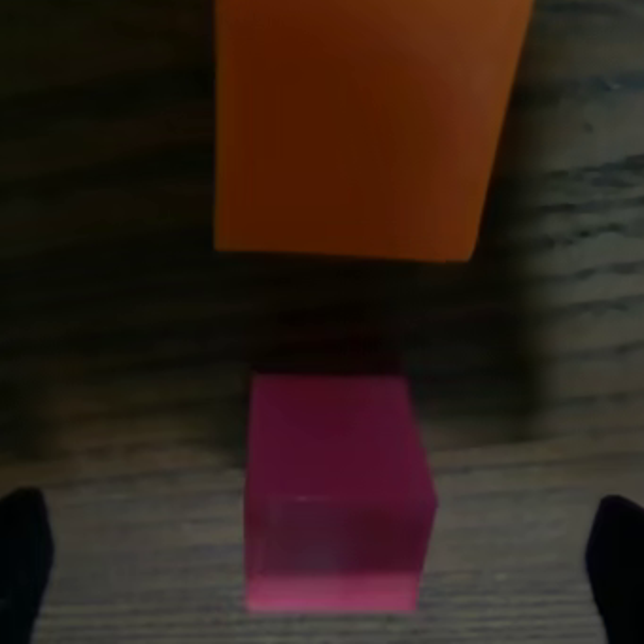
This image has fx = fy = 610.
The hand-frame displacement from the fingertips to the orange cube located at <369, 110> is 0.006 metres right, 0.066 metres up and 0.014 metres back.
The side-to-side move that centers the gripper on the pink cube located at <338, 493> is 0.004 metres right.
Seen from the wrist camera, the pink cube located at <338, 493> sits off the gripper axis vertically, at 0.016 metres up.
